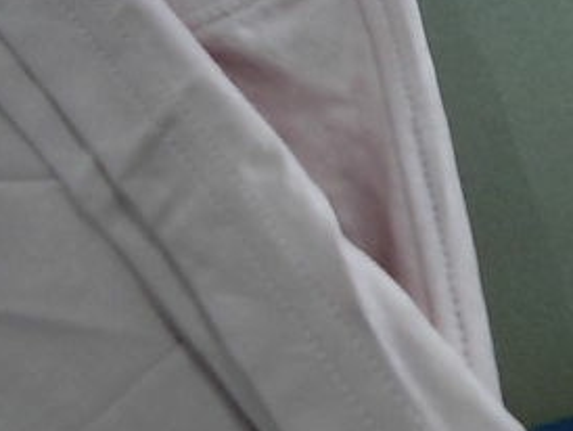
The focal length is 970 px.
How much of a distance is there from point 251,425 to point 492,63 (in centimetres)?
8.3

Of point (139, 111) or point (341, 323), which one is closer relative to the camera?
point (341, 323)

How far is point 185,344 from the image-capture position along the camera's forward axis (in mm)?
185

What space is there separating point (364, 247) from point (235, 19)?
5.4 cm

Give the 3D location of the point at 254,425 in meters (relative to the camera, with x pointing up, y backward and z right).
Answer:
(-0.038, -0.180, -0.006)

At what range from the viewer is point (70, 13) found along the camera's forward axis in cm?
20.3

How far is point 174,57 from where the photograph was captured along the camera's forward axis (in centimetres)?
19.2

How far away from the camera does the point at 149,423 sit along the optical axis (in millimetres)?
183

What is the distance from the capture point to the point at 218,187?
0.182m

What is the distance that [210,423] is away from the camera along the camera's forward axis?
0.181 meters

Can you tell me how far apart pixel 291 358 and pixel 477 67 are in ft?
0.222

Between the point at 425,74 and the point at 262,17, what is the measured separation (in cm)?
3.6

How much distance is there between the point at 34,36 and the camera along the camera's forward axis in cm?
20.3

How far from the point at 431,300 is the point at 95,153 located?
0.239 feet

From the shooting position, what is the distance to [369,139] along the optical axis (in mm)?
188

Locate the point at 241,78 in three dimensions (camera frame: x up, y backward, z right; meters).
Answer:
(0.027, -0.194, -0.009)

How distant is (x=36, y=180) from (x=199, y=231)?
3.7cm

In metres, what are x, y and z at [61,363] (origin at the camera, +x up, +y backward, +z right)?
(-0.028, -0.188, -0.042)

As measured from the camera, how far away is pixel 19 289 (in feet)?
0.632

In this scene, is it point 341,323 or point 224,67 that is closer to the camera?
point 341,323
